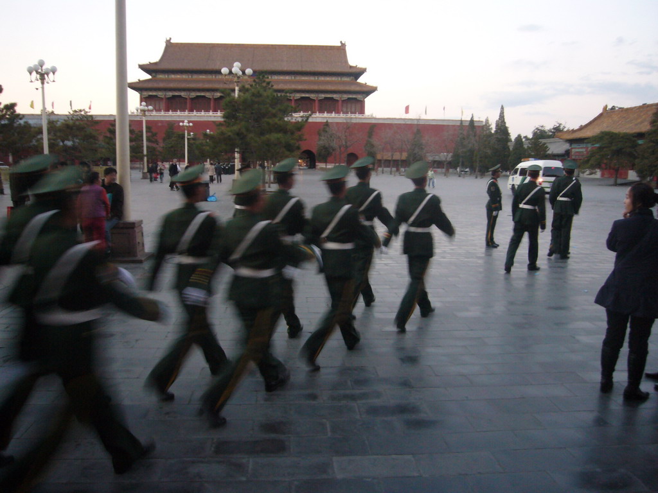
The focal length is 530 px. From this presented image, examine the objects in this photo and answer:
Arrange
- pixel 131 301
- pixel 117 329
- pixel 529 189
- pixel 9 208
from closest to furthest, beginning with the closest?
pixel 131 301 < pixel 117 329 < pixel 9 208 < pixel 529 189

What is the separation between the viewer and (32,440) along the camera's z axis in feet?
8.91

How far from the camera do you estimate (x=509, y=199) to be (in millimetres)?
21328

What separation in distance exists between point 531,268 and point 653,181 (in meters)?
22.2

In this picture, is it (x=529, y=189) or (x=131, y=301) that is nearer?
(x=131, y=301)

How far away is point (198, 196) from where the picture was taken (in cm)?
320

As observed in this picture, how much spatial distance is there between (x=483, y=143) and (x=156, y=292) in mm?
45679

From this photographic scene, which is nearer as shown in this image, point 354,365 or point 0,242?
point 0,242

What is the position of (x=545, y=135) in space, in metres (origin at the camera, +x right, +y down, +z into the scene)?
(19.86, -10.21, 48.09)

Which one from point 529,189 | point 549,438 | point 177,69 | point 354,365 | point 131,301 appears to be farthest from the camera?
point 177,69

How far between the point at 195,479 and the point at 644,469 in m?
2.14

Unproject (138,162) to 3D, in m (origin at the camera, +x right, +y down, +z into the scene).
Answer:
(-16.72, -7.36, 46.09)

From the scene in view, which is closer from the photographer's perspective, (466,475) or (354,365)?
(466,475)

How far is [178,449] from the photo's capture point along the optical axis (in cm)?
266

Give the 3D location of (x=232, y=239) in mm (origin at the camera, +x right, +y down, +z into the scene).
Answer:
(-532, -37, 2908)

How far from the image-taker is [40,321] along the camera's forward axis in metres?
2.25

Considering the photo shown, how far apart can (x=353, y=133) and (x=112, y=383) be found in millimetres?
45805

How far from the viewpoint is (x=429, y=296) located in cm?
580

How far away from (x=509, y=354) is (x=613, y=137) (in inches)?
1198

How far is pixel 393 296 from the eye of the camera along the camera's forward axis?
5.79 m

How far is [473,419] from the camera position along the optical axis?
3006 mm

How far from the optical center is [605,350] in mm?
3303

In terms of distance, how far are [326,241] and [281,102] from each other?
1939 centimetres
